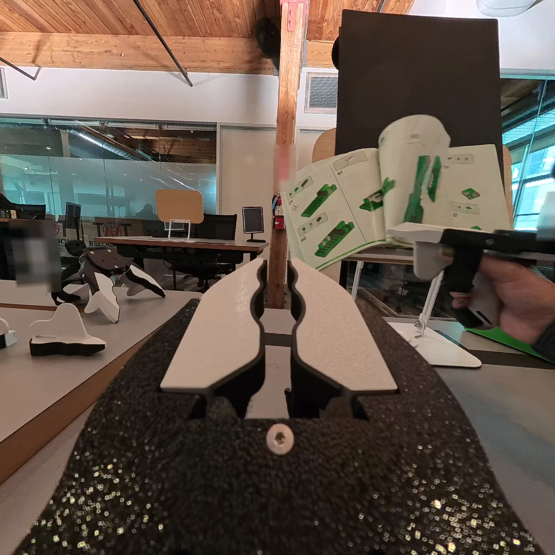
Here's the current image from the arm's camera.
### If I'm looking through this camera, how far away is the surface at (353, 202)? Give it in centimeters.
35.4 centimeters

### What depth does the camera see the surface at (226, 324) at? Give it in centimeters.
8.3 centimeters

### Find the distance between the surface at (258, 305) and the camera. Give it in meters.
0.097 meters

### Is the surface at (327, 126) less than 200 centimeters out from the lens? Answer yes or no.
no

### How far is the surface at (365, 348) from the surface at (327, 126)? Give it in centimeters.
405.7 centimeters

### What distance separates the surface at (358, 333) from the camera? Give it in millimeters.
80 millimeters

